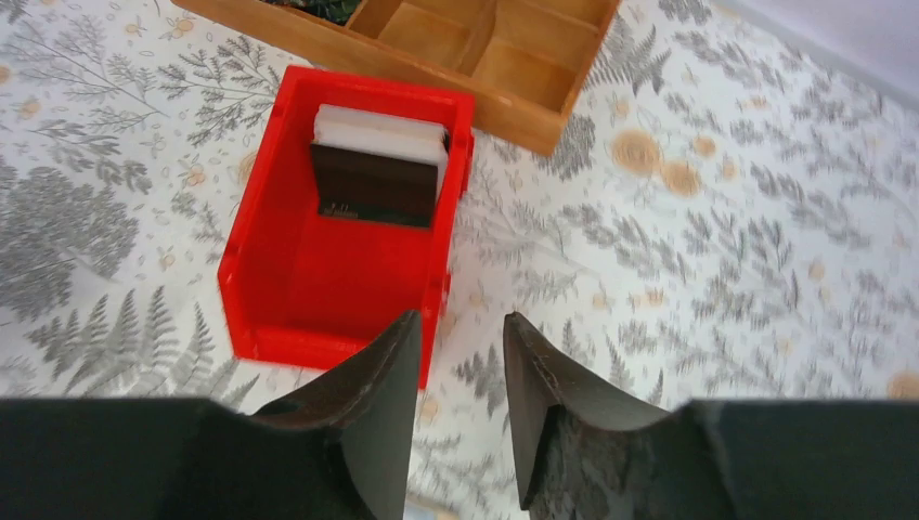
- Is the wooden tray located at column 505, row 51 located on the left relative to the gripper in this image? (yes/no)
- No.
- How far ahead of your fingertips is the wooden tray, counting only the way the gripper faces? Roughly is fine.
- 31 centimetres along the approach axis.
